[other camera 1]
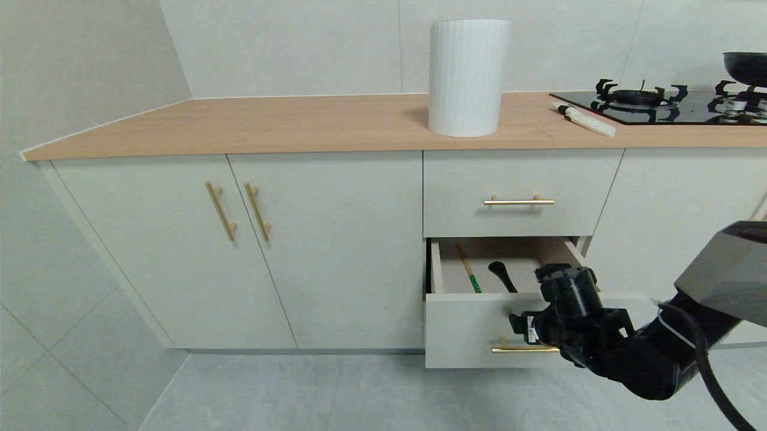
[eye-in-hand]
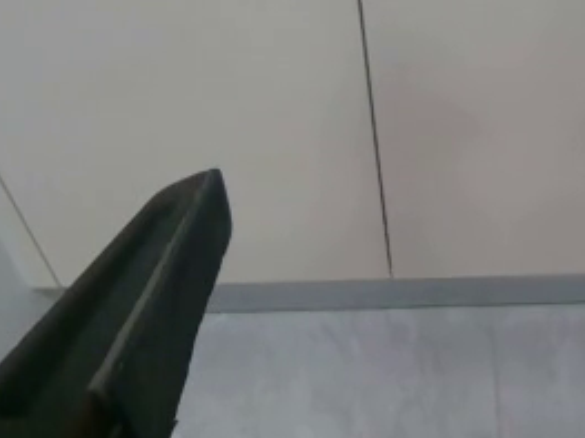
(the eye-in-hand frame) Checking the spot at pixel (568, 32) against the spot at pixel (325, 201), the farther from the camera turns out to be the spot at pixel (325, 201).
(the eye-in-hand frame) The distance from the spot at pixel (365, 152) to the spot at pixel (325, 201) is 3.3 inches.
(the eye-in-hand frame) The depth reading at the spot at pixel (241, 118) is 29.4 inches.
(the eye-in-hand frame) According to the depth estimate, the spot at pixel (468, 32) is 25.3 inches from the camera.
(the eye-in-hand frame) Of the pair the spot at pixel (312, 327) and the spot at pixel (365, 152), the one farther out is the spot at pixel (312, 327).
